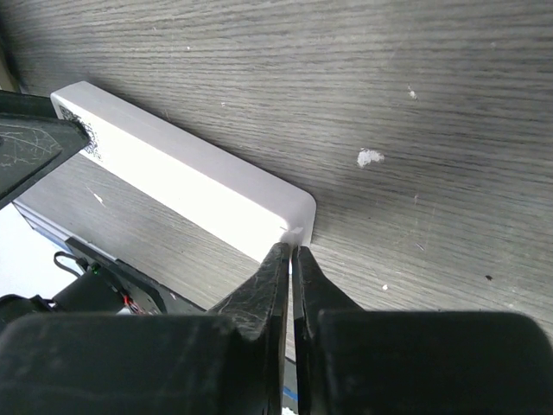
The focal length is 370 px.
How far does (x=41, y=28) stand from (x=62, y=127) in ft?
0.209

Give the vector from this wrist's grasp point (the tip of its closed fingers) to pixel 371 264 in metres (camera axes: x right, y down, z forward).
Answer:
(0.034, 0.006, 0.002)

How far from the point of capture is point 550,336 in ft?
0.380

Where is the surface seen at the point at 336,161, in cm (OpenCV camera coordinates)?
(2.1, -1.6, 13.0)

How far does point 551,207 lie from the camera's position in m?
0.091

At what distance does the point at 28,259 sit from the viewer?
696 mm

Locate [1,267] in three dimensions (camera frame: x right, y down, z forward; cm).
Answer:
(-47.2, 10.4, 66.6)

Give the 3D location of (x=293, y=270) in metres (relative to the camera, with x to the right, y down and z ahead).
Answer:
(0.006, 0.020, 0.121)

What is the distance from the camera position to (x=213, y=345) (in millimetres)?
33

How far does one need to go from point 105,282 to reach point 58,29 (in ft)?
1.036

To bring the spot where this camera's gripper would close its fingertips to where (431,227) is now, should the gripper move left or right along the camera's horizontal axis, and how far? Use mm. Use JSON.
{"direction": "right", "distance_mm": 45}

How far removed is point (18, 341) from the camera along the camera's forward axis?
3.4 cm

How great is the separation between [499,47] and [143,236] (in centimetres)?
29.3

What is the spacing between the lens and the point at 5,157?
18.6 centimetres

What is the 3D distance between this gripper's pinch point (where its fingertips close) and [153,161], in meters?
0.074

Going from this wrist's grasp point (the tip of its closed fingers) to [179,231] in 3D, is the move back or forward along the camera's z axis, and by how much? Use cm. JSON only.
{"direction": "forward", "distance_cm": 11.1}

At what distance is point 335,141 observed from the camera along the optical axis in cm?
12.5

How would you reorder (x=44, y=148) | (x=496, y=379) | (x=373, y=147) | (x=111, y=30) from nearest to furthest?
1. (x=496, y=379)
2. (x=373, y=147)
3. (x=111, y=30)
4. (x=44, y=148)

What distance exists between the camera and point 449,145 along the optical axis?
0.100m

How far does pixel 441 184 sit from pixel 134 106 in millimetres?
149

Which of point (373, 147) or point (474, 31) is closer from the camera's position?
point (474, 31)

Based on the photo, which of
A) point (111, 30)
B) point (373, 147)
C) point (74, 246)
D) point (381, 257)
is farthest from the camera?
point (74, 246)

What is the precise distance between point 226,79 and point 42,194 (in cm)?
42.2

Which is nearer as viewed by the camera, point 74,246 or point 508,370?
point 508,370

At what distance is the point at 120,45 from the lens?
0.557 ft

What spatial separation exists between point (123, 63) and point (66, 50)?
2.00 inches

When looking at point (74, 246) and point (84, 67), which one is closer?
point (84, 67)
